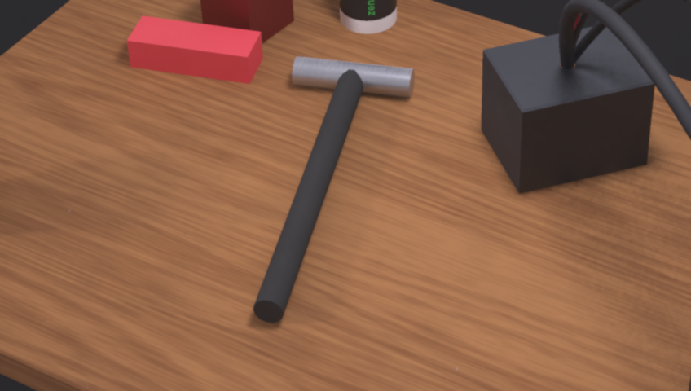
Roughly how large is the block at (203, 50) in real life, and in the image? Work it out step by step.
Physical size ≈ 12.7 cm
Edge pixels: (128, 39), (263, 59)
Apparent size = √((263 − 128)² + (59 − 39)²) = 136 px
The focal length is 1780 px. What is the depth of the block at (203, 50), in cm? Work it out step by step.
Depth = focal length × physical size / apparent size = 1780 × 12.7 / 136 = 166.2 cm
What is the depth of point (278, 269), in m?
1.43
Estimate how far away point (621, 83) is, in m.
1.49
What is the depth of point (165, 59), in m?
1.67
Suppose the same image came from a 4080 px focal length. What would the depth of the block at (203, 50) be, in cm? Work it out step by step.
Depth = focal length × physical size / apparent size = 4080 × 12.7 / 136 = 381.0 cm
